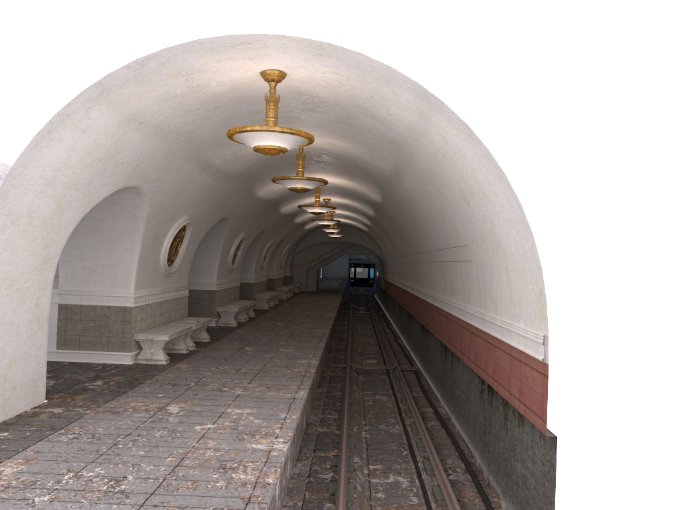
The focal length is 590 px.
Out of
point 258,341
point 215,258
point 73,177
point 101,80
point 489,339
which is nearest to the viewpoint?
point 101,80

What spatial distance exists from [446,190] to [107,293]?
5911mm

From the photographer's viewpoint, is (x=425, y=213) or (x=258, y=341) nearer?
(x=425, y=213)

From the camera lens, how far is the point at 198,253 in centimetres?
1595

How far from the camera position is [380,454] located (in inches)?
365

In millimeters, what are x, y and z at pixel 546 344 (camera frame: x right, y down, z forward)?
(1960, 846, 5579)

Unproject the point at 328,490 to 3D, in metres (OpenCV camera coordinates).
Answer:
(-0.15, 2.96, 7.42)

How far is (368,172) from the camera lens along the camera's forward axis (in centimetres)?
1226

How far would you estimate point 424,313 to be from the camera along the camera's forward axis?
1515 cm

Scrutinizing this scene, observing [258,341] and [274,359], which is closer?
[274,359]

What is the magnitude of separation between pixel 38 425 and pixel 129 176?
136 inches

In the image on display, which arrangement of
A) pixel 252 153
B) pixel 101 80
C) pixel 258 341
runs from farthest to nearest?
pixel 258 341
pixel 252 153
pixel 101 80

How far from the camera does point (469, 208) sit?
7634 millimetres

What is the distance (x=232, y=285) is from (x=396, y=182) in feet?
27.7

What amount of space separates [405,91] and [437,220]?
4640mm

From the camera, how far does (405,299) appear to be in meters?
20.8

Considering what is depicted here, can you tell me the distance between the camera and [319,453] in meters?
8.85

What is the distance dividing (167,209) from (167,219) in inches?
13.9

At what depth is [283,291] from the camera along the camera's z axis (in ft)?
92.1

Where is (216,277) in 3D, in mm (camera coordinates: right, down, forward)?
(-3360, 607, 16063)

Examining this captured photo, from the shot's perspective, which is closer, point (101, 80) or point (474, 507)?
point (101, 80)

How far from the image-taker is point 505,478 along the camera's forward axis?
23.8 ft

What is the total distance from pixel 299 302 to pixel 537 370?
20867 mm
